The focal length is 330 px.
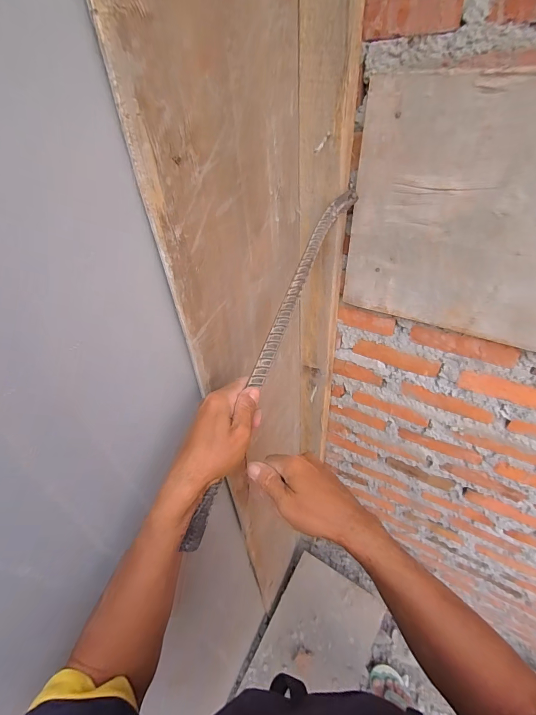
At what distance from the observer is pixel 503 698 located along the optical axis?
0.835 feet

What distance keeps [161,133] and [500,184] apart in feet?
1.18

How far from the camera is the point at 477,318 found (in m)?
0.47

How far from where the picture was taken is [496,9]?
30.7 cm

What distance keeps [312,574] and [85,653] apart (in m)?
0.95

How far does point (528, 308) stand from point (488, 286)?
5.5 centimetres

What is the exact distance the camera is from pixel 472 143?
1.187 feet

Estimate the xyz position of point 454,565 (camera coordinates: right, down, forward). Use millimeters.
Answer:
(497, 553, 887)

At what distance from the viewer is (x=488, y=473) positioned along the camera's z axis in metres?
0.65

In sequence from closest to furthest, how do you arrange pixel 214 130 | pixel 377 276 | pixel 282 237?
pixel 214 130 < pixel 282 237 < pixel 377 276

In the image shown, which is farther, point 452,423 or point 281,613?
point 281,613

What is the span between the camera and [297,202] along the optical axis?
470 millimetres

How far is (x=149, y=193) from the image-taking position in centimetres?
25.6

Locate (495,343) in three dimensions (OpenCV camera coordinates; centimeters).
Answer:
(33.5, -2.1, 49.0)

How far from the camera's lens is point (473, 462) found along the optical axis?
65.2 cm

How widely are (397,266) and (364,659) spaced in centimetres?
112.1

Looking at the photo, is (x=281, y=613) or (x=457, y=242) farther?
(x=281, y=613)

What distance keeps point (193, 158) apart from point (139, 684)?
46.3 cm

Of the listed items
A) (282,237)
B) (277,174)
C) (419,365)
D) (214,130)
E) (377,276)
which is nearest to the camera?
(214,130)

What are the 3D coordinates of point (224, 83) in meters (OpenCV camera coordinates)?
(-0.037, -0.236, 0.287)

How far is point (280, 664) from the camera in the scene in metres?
0.96

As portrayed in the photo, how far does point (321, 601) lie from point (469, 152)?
3.880ft

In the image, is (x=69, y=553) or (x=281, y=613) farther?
(x=281, y=613)
